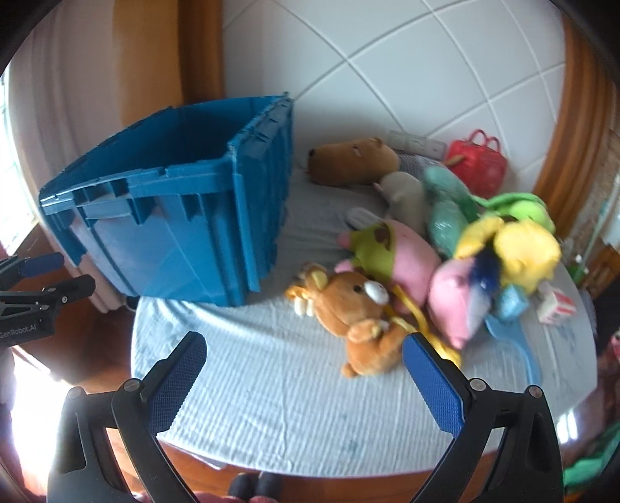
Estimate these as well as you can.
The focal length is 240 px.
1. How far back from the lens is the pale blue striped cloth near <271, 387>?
Estimated at 33.6 centimetres.
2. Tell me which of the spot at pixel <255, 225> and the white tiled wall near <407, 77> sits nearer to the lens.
It's the spot at pixel <255, 225>.
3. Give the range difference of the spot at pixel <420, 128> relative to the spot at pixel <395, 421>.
About 45.4 centimetres.
